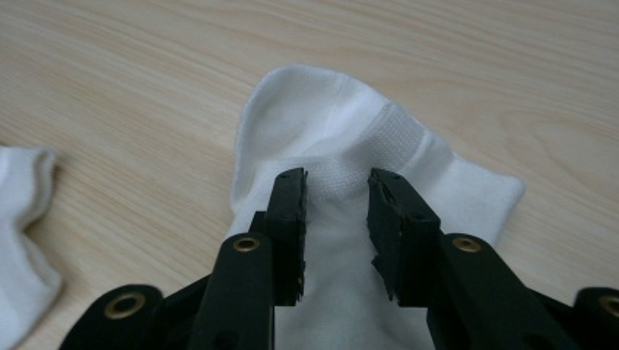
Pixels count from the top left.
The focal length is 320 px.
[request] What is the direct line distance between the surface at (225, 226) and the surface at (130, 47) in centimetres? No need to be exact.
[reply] 12
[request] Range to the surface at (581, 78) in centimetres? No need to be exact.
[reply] 15
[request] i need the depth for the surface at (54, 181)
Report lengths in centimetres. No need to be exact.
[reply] 13
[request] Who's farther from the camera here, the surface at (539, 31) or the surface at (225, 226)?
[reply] surface at (539, 31)
